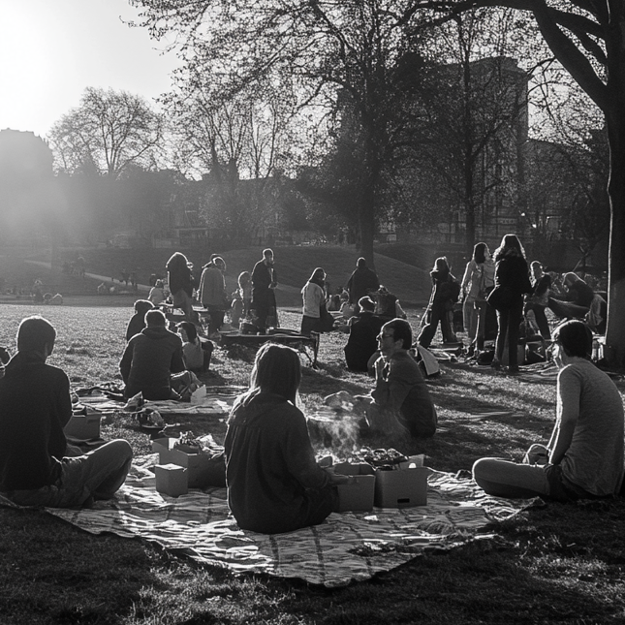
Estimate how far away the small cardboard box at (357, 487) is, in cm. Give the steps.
Opposite edges: (354, 462), (354, 511)
Actual size ≈ 31.5 cm
Size in pixels = 511 − 462 = 49 px
Focal length ≈ 920 px
Depth = focal length × actual size / size in pixels = 920 × 31.5 / 49 = 591.4 cm
